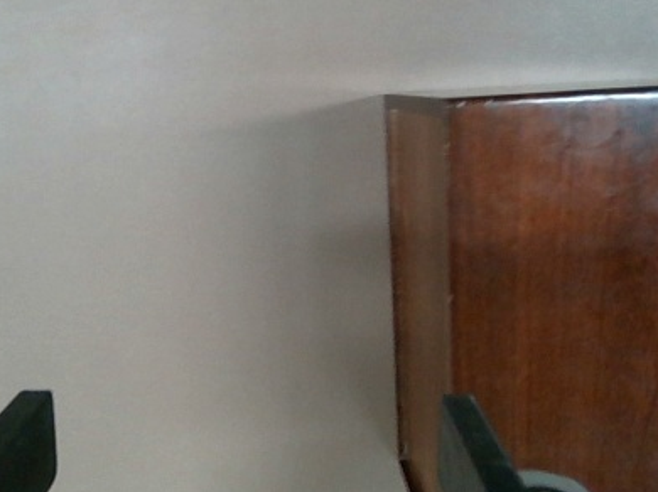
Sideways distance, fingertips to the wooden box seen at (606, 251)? It comes to 19.4cm to the right.
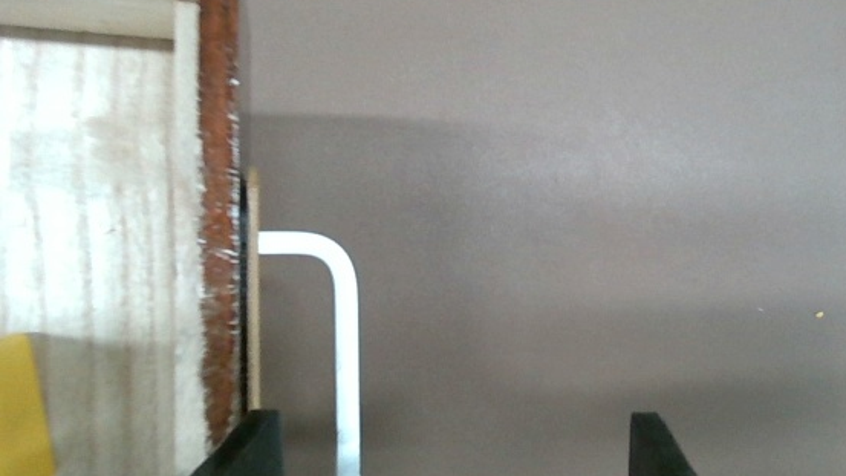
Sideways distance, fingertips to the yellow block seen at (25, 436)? It comes to 13.8cm to the left.
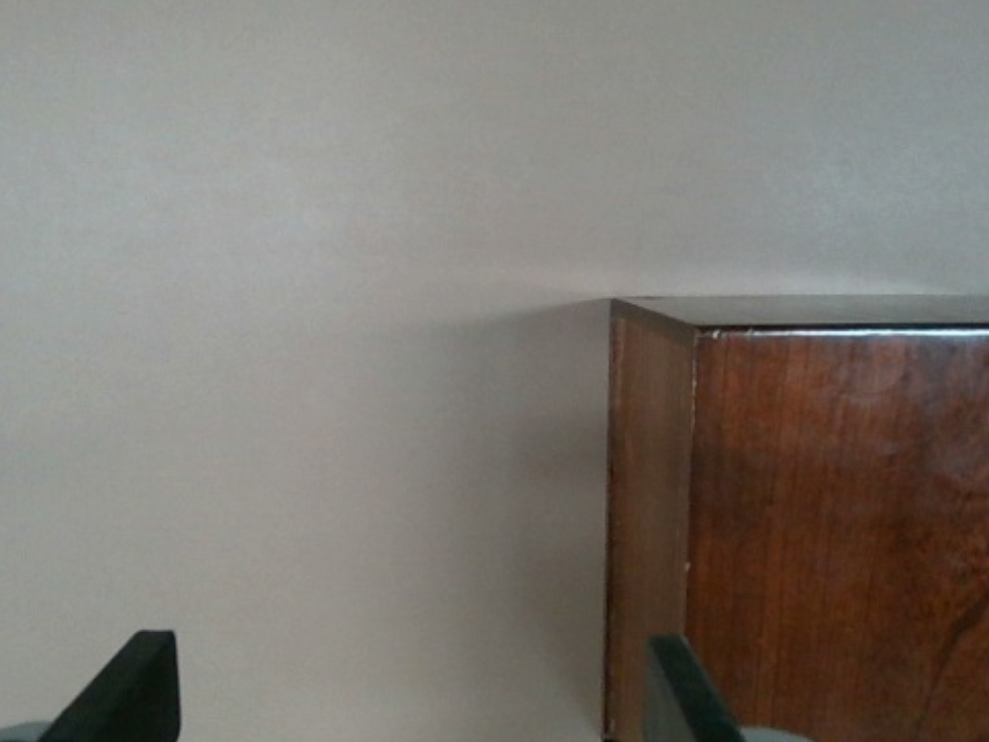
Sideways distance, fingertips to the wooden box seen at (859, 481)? It comes to 19.7cm to the right.
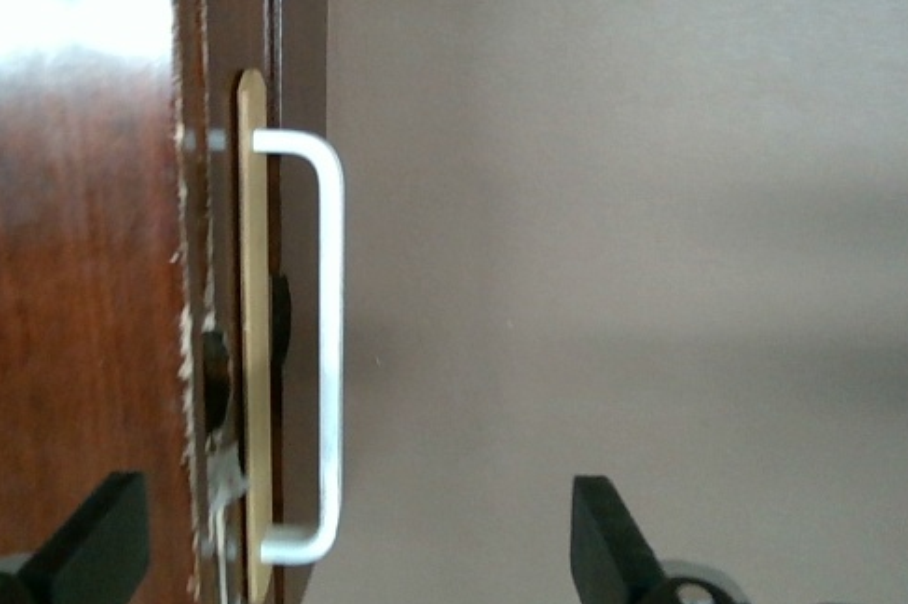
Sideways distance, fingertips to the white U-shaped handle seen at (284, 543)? It comes to 3.7cm to the left.
